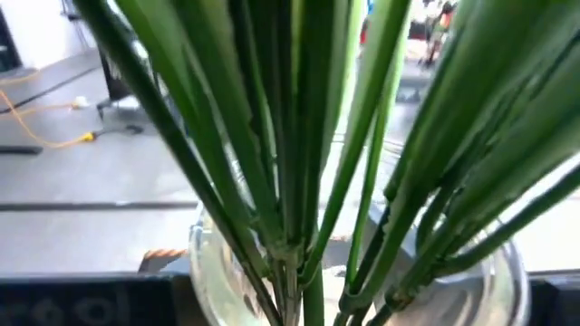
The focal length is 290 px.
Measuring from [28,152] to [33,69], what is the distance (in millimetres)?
2677

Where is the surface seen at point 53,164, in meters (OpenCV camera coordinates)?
(-1.825, -0.008, 2.215)

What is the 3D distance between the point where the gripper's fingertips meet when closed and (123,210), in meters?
2.08

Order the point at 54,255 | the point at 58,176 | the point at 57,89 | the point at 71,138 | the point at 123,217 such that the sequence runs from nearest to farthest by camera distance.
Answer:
1. the point at 54,255
2. the point at 123,217
3. the point at 58,176
4. the point at 71,138
5. the point at 57,89

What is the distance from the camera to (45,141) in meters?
2.48

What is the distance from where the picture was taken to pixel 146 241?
5.459 ft

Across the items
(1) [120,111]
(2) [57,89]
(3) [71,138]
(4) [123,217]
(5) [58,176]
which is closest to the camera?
(4) [123,217]

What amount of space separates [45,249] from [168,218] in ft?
2.03

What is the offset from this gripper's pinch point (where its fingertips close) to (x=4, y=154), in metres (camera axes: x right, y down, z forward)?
(-2.238, -0.105, 2.145)

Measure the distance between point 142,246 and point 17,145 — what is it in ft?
5.58

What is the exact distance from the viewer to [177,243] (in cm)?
167.3

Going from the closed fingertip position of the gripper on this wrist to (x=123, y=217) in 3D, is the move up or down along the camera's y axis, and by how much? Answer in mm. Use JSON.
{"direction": "down", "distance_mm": 306}

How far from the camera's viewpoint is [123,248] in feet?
5.26

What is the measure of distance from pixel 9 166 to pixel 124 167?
2.559 feet

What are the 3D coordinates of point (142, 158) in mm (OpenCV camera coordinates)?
(-1233, -54, 2414)

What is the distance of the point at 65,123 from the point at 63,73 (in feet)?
6.07

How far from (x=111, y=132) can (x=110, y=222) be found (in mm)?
1327

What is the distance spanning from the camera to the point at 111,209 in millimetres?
1857

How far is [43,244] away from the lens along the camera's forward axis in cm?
157.1

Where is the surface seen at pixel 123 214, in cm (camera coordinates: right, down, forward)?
(-106.1, 30.7, 183.7)

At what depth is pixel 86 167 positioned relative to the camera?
221.6cm

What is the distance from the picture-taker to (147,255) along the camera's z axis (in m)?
1.58

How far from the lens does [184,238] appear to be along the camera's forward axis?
5.619 ft

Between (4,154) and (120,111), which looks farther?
(120,111)

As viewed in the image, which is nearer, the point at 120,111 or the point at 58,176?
the point at 58,176

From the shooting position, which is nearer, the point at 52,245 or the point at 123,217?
the point at 52,245
